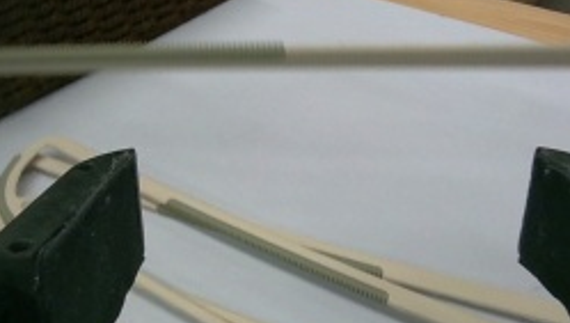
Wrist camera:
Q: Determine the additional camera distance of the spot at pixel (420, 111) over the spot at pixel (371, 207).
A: 60 mm.
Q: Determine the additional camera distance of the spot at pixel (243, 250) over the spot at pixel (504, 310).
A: 50 mm.
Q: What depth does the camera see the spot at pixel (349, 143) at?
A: 349 mm.
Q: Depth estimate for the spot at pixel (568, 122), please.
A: 335 mm.
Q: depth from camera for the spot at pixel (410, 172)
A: 321 mm.
